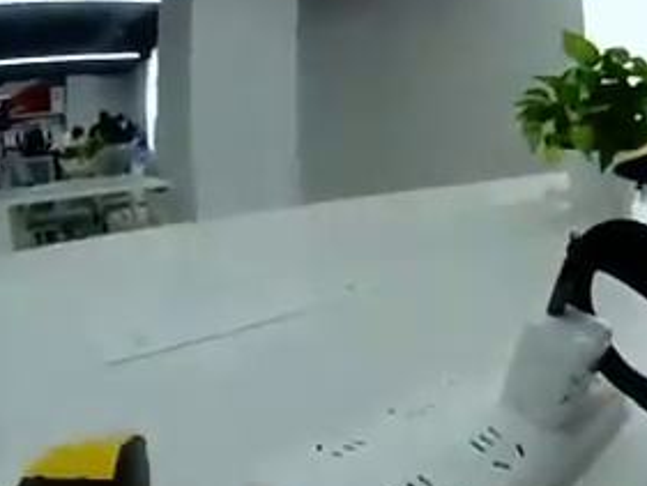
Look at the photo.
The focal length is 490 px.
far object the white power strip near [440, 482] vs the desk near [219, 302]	the desk
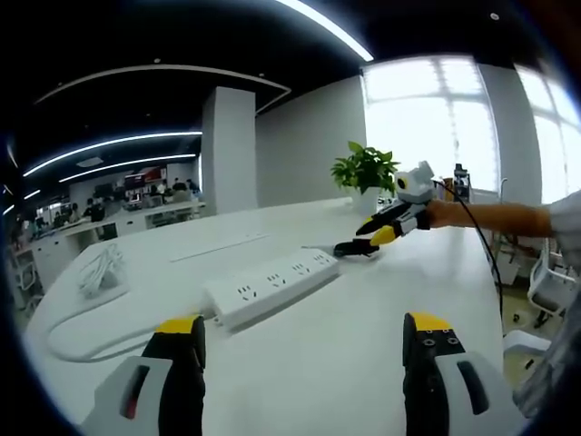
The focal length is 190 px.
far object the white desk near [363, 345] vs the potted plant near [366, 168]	the potted plant
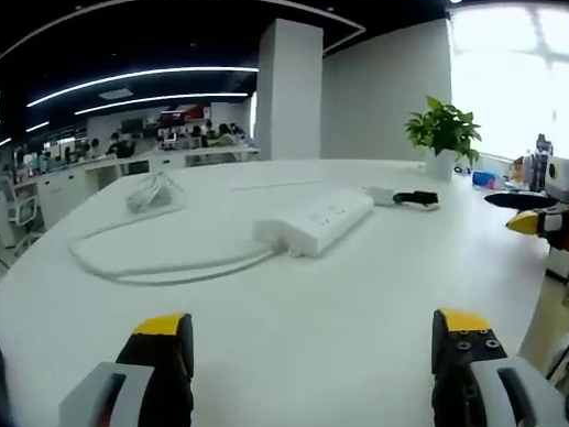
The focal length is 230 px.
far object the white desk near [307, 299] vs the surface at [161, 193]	the surface at [161, 193]
